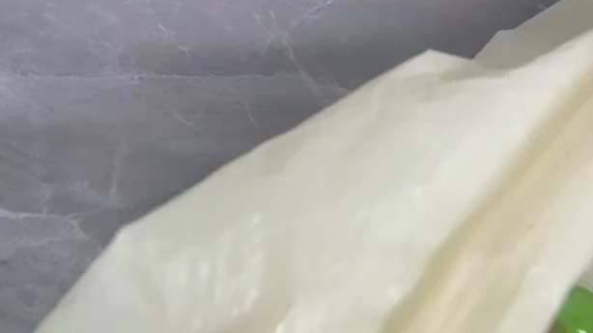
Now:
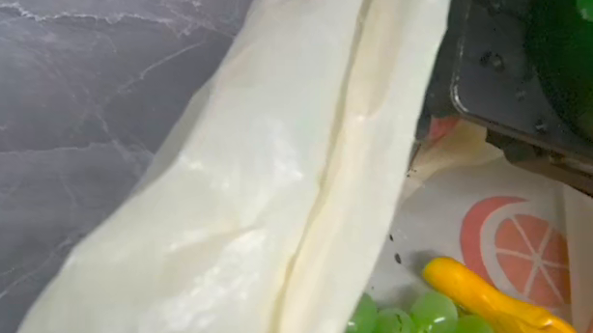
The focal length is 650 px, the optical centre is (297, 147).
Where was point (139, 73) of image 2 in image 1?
out of view
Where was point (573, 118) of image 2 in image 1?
moved
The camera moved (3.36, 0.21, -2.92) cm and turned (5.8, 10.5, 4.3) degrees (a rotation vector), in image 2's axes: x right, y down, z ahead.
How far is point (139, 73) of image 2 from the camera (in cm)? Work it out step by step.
Same point in image 1: out of view, so can't triangulate
Estimated depth ≈ 31.6 cm
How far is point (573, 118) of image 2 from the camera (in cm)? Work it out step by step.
Same point in image 1: it moved, so can't triangulate
Estimated depth ≈ 17.3 cm
